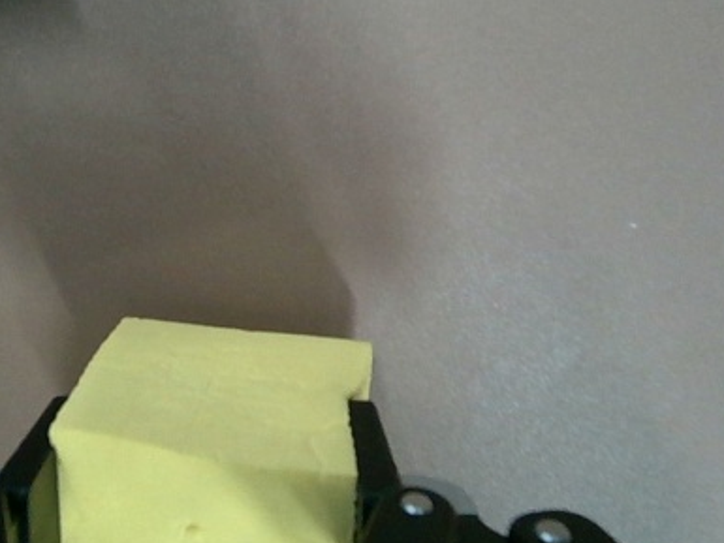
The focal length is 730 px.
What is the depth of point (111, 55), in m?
0.188
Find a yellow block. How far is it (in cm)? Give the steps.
Location: (204, 440)
Opposite edges: (59, 470), (354, 500)
Size in pixels = √((354 − 59)² + (500 − 470)²) = 297 px
Real size ≈ 5.3 cm
Distance from the camera = focal length × real size / size in pixels = 730 × 5.3 / 297 = 13.0 cm
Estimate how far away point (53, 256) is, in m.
0.199
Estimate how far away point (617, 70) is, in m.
0.174
